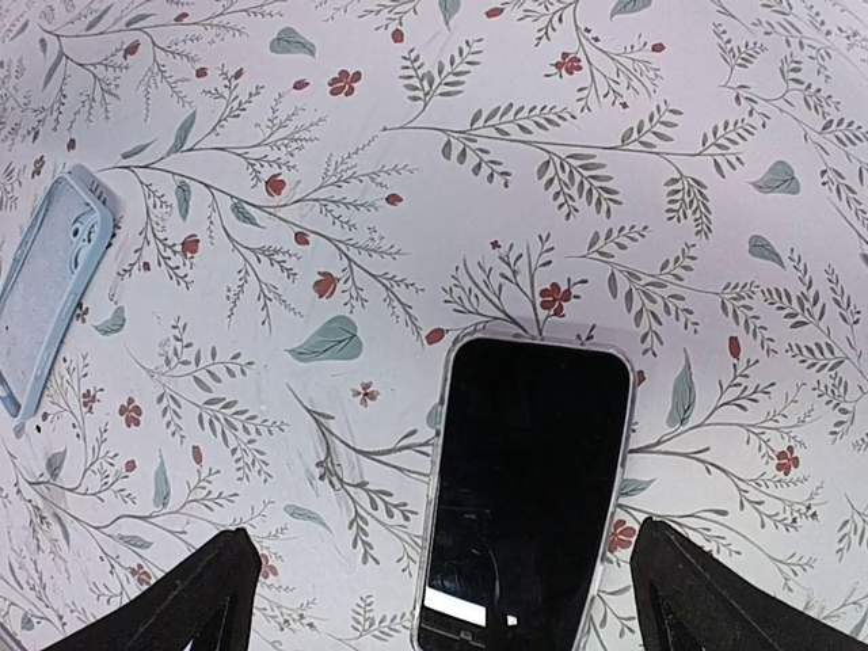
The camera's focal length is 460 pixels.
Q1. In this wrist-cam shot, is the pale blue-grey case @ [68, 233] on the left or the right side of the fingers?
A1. left

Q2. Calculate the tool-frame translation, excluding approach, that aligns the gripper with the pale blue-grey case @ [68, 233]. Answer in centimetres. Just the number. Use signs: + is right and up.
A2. (-22.1, 4.5)

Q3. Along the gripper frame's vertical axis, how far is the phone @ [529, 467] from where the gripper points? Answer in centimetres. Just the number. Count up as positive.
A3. -3.5

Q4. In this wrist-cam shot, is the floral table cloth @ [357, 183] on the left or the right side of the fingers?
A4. left

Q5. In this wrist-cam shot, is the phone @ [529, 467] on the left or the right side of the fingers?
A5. right

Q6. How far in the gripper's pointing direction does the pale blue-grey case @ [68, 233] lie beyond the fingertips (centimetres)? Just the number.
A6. 15.4

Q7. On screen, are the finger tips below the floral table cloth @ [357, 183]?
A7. yes

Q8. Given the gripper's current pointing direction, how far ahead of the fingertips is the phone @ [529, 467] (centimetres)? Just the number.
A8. 6.7

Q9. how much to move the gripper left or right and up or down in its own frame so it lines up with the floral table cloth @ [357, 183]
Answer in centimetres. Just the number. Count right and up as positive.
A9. (-3.5, 5.9)

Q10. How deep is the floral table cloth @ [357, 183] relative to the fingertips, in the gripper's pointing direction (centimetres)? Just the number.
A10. 14.1

